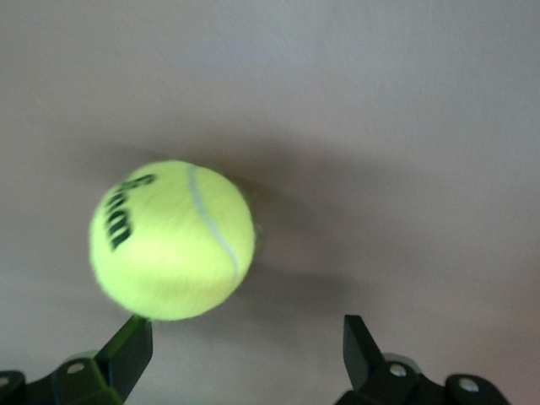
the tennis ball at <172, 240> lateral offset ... Left: 2.4 centimetres.
